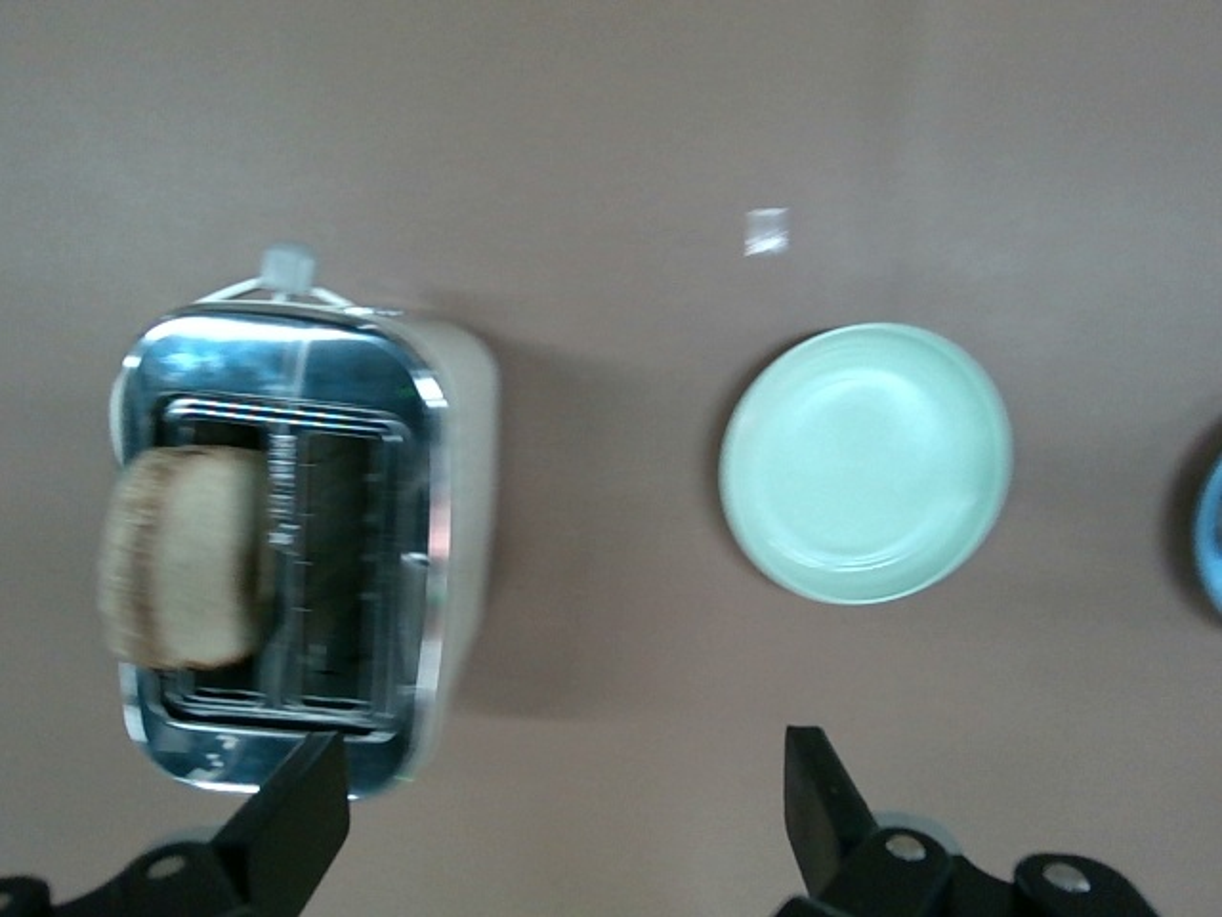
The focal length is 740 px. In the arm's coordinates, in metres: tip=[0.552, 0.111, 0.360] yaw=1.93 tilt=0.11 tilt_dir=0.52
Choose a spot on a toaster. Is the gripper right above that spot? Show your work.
Toaster: at (367, 405)
Going straight down, the gripper lands at: (592, 450)
Offset right in the picture ≈ -0.098 m
Offset up in the picture ≈ 0.056 m
Picture right, in the arm's axes = (cos(yaw), sin(yaw)) = (cos(1.93), sin(1.93)) = (-0.352, 0.936)
Picture up, in the arm's axes = (-sin(yaw), cos(yaw)) = (-0.936, -0.352)
Move = offset right * picture right + offset up * picture up = -0.098 * (-0.352, 0.936) + 0.056 * (-0.936, -0.352) = (-0.018, -0.111) m
New position = tip + move = (0.552, 0.111) + (-0.018, -0.111) = (0.534, 0.000) m
Length of the move = sqrt((-0.018)^2 + (-0.111)^2) = 0.112 m
Lined up (within 0.02 m)? 0.112 >= 0.02, so no
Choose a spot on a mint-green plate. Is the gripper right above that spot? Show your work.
Mint-green plate: at (867, 453)
Going straight down, the gripper lands at: (592, 450)
Offset right in the picture ≈ 0.196 m
Offset up in the picture ≈ -0.005 m
Picture right, in the arm's axes = (cos(yaw), sin(yaw)) = (cos(1.93), sin(1.93)) = (-0.352, 0.936)
Picture up, in the arm's axes = (-sin(yaw), cos(yaw)) = (-0.936, -0.352)
Move = offset right * picture right + offset up * picture up = 0.196 * (-0.352, 0.936) + (-0.005) * (-0.936, -0.352) = (-0.064, 0.185) m
New position = tip + move = (0.552, 0.111) + (-0.064, 0.185) = (0.488, 0.296) m
Length of the move = sqrt((-0.064)^2 + 0.185^2) = 0.196 m
Lined up (within 0.02 m)? 0.196 >= 0.02, so no
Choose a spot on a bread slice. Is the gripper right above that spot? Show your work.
Bread slice: at (184, 564)
Going straight down, the gripper lands at: (592, 450)
Offset right in the picture ≈ -0.171 m
Offset up in the picture ≈ -0.007 m
Picture right, in the arm's axes = (cos(yaw), sin(yaw)) = (cos(1.93), sin(1.93)) = (-0.352, 0.936)
Picture up, in the arm's axes = (-sin(yaw), cos(yaw)) = (-0.936, -0.352)
Move = offset right * picture right + offset up * picture up = -0.171 * (-0.352, 0.936) + (-0.007) * (-0.936, -0.352) = (0.067, -0.158) m
New position = tip + move = (0.552, 0.111) + (0.067, -0.158) = (0.619, -0.047) m
Length of the move = sqrt(0.067^2 + (-0.158)^2) = 0.172 m
Lined up (within 0.02 m)? 0.172 >= 0.02, so no
